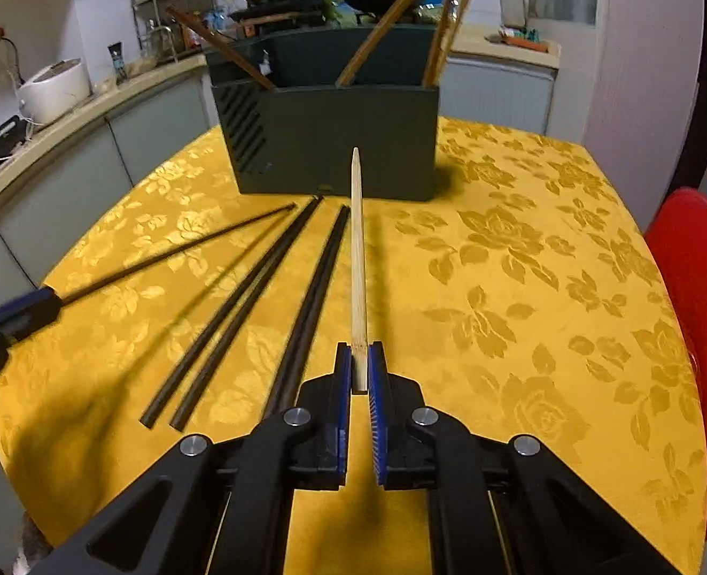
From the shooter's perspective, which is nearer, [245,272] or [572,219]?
[245,272]

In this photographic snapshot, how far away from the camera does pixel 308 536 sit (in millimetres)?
126

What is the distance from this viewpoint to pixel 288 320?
219 mm

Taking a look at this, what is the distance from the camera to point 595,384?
16.6 cm

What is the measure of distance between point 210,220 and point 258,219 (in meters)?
0.055

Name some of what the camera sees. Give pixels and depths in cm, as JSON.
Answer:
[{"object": "pale bamboo chopstick", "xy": [357, 250], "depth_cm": 16.8}, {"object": "holder", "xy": [334, 138], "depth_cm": 26.9}, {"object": "brown chopstick", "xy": [169, 255], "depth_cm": 27.4}]

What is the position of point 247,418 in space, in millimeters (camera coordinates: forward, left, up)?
(172, 61, -75)

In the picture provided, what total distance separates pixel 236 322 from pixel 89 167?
0.808 metres

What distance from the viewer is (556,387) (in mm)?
170

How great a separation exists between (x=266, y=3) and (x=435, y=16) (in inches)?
27.21

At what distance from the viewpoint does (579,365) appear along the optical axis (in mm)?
177

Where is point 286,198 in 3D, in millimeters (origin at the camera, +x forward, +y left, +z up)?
(323, 69, 90)

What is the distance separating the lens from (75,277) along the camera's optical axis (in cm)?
26.3

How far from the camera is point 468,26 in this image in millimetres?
1005

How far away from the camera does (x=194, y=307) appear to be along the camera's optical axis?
23.1cm

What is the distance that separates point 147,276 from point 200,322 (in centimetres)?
9.0

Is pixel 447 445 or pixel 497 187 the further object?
pixel 497 187

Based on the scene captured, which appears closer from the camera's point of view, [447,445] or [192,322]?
[447,445]
